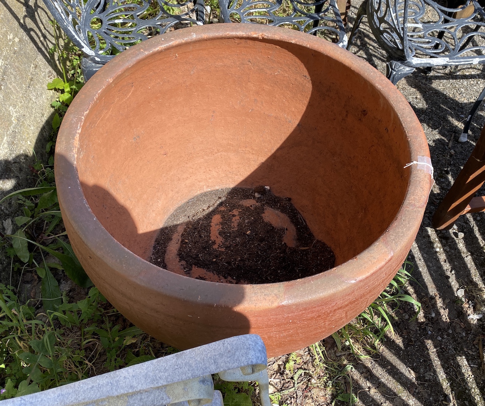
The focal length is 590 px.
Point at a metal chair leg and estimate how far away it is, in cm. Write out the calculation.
Pixel: (397, 71)
Edge pixels: (385, 70), (413, 71)
Span in the image = sqrt((413 - 385)^2 + (71 - 70)^2) = 28 px
Actual span ≈ 6.9 cm
Depth = focal length * actual span / span in the image = 590 * 6.9 / 28 = 145.4 cm
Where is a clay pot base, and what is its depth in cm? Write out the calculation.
Pixel: (240, 239)
Edge pixels: (159, 234), (330, 249)
Span in the image = sqrt((330 - 159)^2 + (249 - 234)^2) = 172 px
Actual span ≈ 41.2 cm
Depth = focal length * actual span / span in the image = 590 * 41.2 / 172 = 141.3 cm
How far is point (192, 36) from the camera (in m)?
1.225
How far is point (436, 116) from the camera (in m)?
1.793
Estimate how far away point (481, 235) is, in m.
1.547
